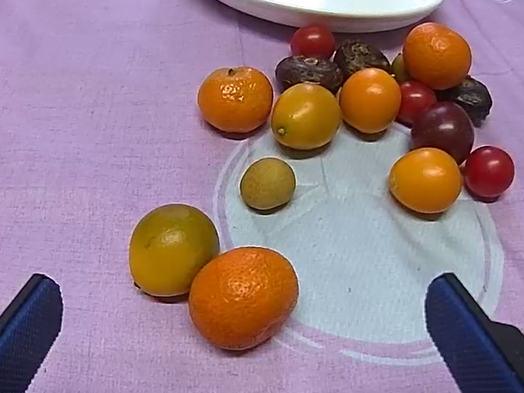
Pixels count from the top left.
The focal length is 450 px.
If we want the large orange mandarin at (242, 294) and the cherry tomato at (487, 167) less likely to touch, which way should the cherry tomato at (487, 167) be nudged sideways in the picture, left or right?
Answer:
right
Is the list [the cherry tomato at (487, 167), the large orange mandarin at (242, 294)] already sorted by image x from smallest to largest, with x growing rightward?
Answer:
no
